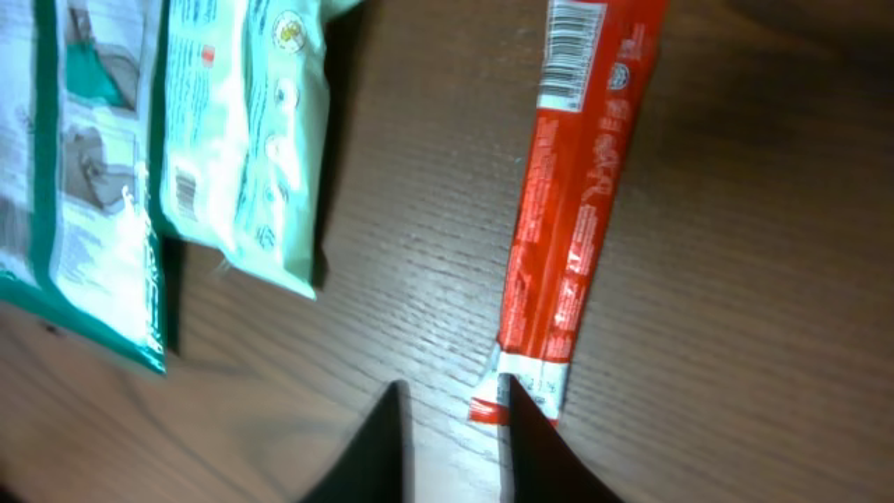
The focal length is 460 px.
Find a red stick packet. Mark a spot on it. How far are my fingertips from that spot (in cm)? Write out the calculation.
Where the fingertips would meet: at (442, 416), depth ≈ 9.5 cm
Red stick packet: at (601, 32), depth ≈ 13.6 cm
Ahead = object depth - fingertip depth = 13.6 - 9.5 = 4.1 cm
Right of the fingertips ≈ 4.8 cm
Down from the fingertips ≈ -10.0 cm
Straight-line distance = √(ahead² + right² + down²) = √(4.1² + 4.8² + (-10.0)²) = 11.8 cm
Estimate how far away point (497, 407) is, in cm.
7.7
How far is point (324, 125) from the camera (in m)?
0.168
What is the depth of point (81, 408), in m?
0.274
